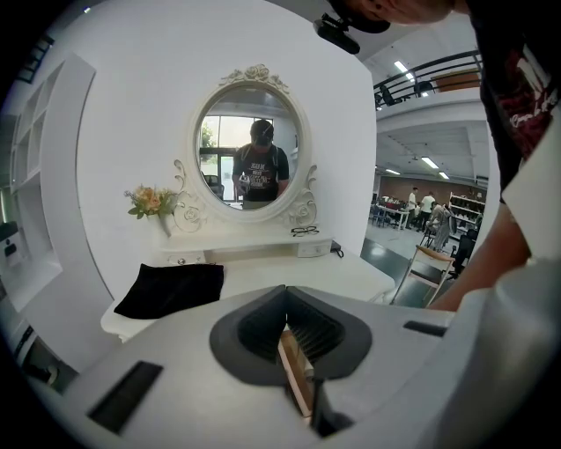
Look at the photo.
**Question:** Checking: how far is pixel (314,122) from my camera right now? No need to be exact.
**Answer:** 532 millimetres.

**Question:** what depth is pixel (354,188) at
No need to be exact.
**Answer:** 725 millimetres.

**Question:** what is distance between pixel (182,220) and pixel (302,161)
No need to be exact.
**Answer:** 586 millimetres.

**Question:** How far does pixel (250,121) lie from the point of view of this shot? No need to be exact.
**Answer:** 476 millimetres.

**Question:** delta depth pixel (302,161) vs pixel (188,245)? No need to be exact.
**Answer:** 120 millimetres.

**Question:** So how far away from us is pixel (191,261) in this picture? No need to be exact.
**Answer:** 438 millimetres.

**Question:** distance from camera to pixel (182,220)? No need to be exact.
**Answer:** 487 millimetres.

